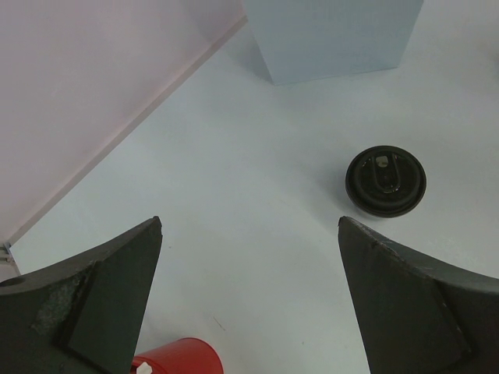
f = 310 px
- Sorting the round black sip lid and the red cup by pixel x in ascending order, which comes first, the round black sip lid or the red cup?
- The red cup
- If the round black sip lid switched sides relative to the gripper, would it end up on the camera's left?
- Yes
